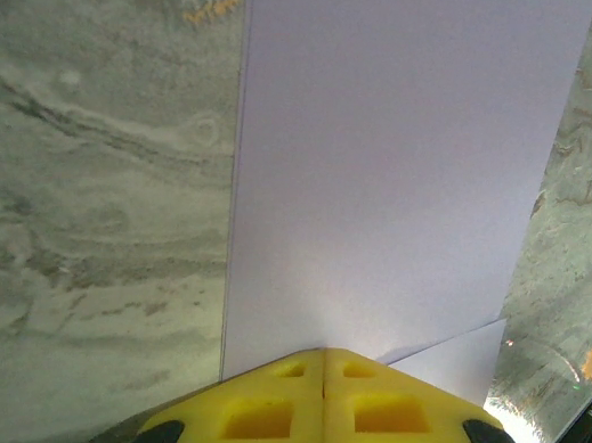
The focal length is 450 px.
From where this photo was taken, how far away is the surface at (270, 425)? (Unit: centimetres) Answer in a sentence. The surface at (270, 425) sits 7.4 centimetres from the camera.
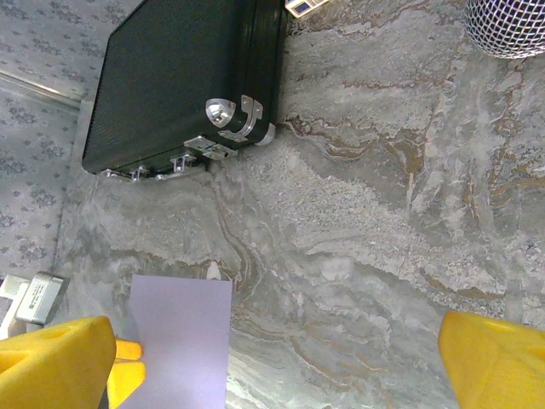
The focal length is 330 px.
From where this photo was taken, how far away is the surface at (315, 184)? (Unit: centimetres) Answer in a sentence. The surface at (315, 184) sits 24.7 centimetres from the camera.
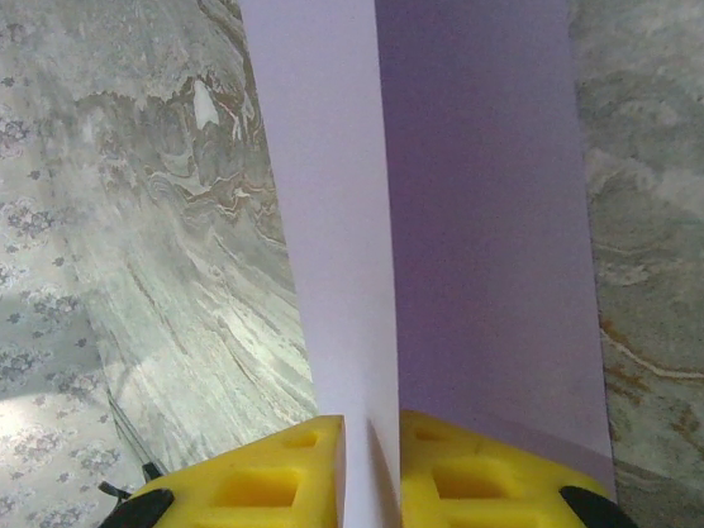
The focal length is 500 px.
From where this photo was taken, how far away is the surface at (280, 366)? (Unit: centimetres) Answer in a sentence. The surface at (280, 366) sits 19.0 centimetres from the camera.
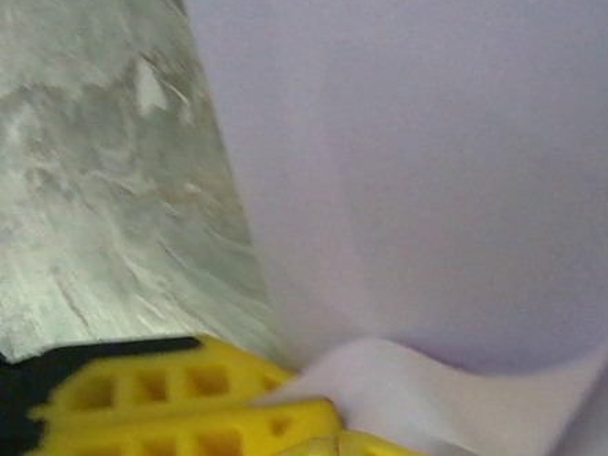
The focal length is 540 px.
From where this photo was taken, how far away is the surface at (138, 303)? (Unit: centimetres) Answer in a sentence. The surface at (138, 303) sits 23.5 centimetres from the camera.
